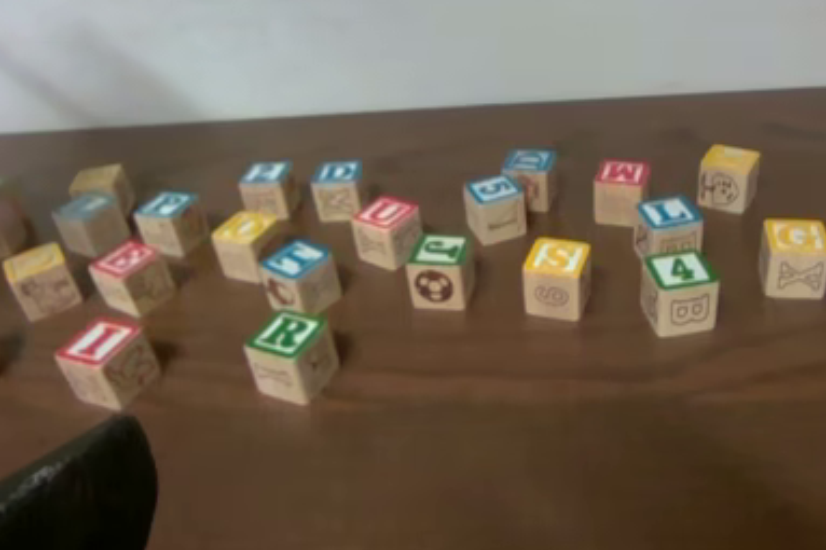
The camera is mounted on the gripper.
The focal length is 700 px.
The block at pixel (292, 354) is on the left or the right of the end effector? left
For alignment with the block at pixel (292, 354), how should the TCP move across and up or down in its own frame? left 93 mm; down 119 mm
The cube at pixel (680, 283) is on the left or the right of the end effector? right
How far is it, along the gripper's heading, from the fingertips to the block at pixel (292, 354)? approximately 190 mm
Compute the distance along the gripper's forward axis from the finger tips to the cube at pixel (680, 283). approximately 223 mm
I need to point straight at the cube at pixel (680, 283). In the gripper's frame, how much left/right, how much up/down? right 89 mm; down 100 mm
